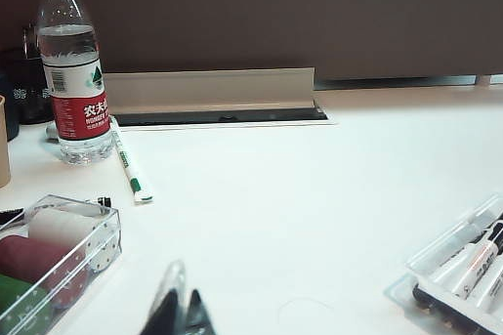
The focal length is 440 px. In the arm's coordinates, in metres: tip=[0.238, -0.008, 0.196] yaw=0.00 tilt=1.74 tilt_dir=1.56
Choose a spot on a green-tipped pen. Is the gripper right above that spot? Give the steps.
Green-tipped pen: at (131, 163)
Spot straight below the gripper: below the picture
Gap right in the picture ~ -0.111 m
Gap up in the picture ~ 0.401 m
Picture right, in the arm's axes = (cos(yaw), sin(yaw)) = (cos(0.00), sin(0.00)) = (1.000, 0.000)
Picture up, in the arm's axes = (-sin(yaw), cos(yaw)) = (0.000, 1.000)
Move = gap right * picture right + gap up * picture up = -0.111 * (1.000, 0.000) + 0.401 * (0.000, 1.000) = (-0.111, 0.401) m
New position = tip + move = (0.238, -0.008) + (-0.111, 0.401) = (0.127, 0.393) m
Distance to move = sqrt((-0.111)**2 + 0.401**2) = 0.416 m
Lined up (within 0.02 m)? 0.416 >= 0.02, so no
